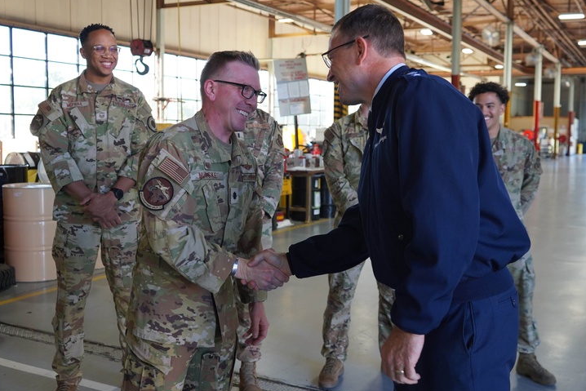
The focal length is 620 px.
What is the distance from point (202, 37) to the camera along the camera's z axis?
22.3 m

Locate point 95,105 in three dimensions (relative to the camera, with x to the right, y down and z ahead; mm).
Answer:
(-1087, -495, 3437)

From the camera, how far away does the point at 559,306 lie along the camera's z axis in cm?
525

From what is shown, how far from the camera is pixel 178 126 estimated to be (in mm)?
2175

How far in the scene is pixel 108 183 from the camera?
3.48m

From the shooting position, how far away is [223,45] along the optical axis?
23.3 m

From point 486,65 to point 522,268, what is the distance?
32.6 m

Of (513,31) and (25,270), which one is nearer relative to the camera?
(25,270)

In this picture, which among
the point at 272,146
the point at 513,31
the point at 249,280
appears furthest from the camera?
the point at 513,31

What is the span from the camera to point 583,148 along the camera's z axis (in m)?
39.3

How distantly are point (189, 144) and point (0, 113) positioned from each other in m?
16.2

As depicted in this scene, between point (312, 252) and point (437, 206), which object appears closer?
point (437, 206)

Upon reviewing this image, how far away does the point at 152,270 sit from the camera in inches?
85.6

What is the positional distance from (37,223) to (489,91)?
4.36 m

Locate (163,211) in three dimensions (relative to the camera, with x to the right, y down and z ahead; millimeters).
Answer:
(-415, 52, 2010)

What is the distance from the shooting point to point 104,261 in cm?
343

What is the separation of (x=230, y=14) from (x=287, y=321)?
811 inches

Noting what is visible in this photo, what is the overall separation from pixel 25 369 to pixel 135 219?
4.29ft

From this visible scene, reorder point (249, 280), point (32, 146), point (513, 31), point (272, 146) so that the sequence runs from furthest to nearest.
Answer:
point (513, 31) → point (32, 146) → point (272, 146) → point (249, 280)

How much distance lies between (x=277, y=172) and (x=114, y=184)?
1021 mm

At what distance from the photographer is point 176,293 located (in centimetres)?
213

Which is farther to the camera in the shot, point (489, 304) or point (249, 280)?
point (249, 280)

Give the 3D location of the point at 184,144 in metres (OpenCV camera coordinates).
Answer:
(-0.37, -0.17, 2.13)
